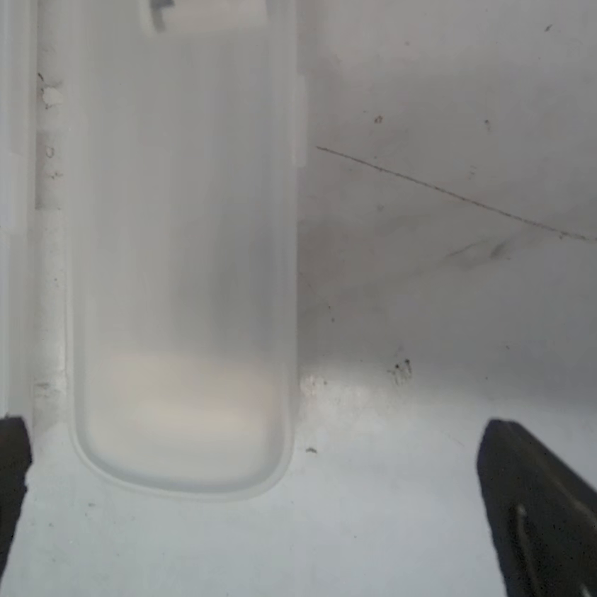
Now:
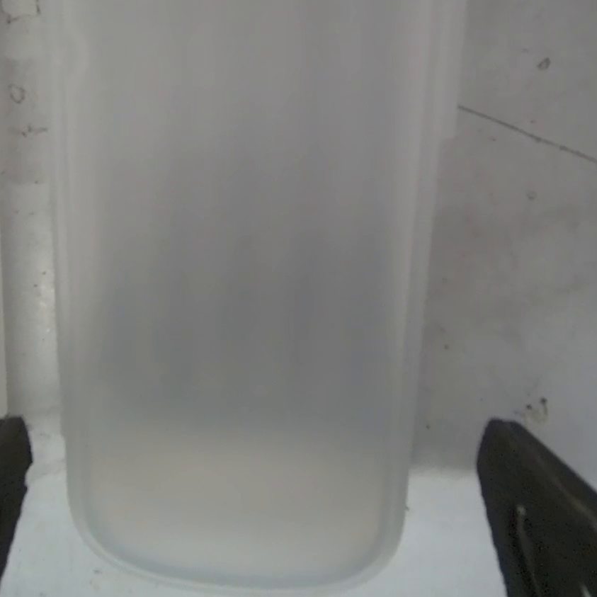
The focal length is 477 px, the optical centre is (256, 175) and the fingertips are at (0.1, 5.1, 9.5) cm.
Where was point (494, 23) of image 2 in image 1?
[342, 96]
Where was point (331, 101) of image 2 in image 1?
[234, 150]
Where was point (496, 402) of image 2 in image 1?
[373, 363]
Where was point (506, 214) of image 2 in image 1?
[364, 222]
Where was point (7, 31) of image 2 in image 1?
[45, 113]
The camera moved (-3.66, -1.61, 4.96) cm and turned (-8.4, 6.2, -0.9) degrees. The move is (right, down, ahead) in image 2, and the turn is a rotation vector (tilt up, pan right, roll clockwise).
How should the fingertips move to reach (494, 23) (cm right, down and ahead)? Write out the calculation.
In image 1: (342, 96)
Lens distortion: small
With the camera's turn undone = (342, 96) rotated by (8.4, -6.2, 0.9) degrees = (293, 24)
Parallax in x = 293 - 494 = -201 px
Pixels from centre = 293 - 256 = 37 px
Depth = (focal length × move right - pixels from centre × move ahead) / parallax = (477 × (-3.66) - 37 × 4.96) / (-201) = (-1745.82 - 183.52) / (-201) = -1929.34 / (-201) = 9.6 cm
Right of the camera ≈ 4.8 cm
Down from the camera ≈ -2.9 cm
Offset = (right, down, depth) - fingertips = (4.8, -2.9, 9.6) - (0.1, 5.1, 9.5) = (4.7, -8.0, 0.1) cm
Would the fingertips close on that exact spot? no
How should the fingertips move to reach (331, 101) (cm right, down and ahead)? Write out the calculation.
In image 1: (234, 150)
Lens distortion: small
With the camera's turn undone = (234, 150) rotated by (8.4, -6.2, 0.9) degrees = (182, 77)
Parallax in x = 182 - 331 = -149 px
Pixels from centre = 182 - 256 = -74 px
Depth = (focal length × move right - pixels from centre × move ahead) / parallax = (477 × (-3.66) - (-74) × 4.96) / (-149) = (-1745.82 - (-367.04)) / (-149) = -1378.78 / (-149) = 9.3 cm
Right of the camera = (x - centre x) × depth / focal length = (331 - 256) × 9.3 / 477 = 1.5 cm
Down from the camera = (y - centre y) × depth / focal length = (101 - 175) × 9.3 / 477 = -1.4 cm
Offset = (right, down, depth) - fingertips = (1.5, -1.4, 9.3) - (0.1, 5.1, 9.5) = (1.4, -6.5, -0.2) cm
Would the fingertips close on that exact spot? no
